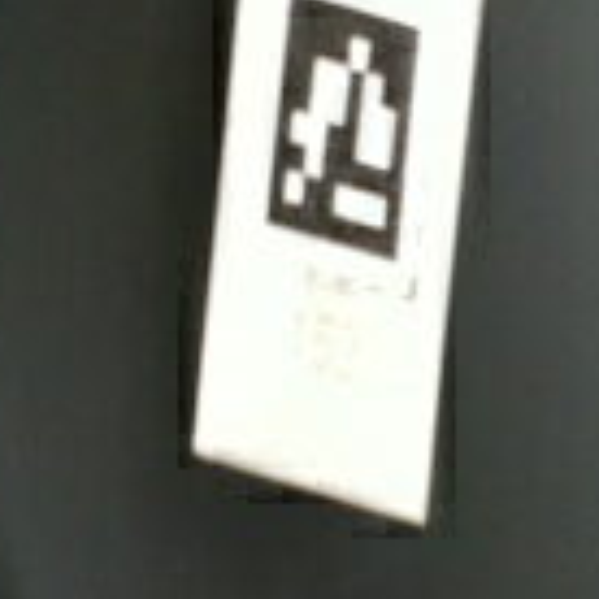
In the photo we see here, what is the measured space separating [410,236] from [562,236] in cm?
4.6

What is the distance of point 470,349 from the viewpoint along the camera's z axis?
13.2cm

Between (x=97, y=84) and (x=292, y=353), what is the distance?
62 millimetres

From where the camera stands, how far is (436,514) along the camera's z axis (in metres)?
0.132

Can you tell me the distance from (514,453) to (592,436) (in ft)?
0.050

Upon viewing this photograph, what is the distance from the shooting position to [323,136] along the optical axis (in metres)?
0.101

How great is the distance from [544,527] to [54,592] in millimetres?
97

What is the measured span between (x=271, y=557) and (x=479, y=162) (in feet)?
0.197

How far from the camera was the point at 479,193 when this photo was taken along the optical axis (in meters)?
0.132

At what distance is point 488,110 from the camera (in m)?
0.132

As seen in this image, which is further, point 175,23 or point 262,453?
point 175,23

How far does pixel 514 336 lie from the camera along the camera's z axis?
0.131m

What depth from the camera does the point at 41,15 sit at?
142 millimetres

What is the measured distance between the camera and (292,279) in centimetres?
10.2

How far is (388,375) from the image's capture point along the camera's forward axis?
0.327 feet

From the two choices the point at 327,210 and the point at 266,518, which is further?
the point at 266,518

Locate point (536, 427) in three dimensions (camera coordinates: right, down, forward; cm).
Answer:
(4.6, 1.4, 13.0)

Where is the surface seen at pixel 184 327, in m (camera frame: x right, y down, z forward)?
(-0.023, 0.003, 0.138)

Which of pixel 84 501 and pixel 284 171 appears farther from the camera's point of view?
pixel 84 501

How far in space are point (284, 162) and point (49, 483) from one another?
0.069 metres

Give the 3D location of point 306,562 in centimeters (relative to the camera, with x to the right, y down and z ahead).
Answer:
(0.1, 2.9, 13.5)
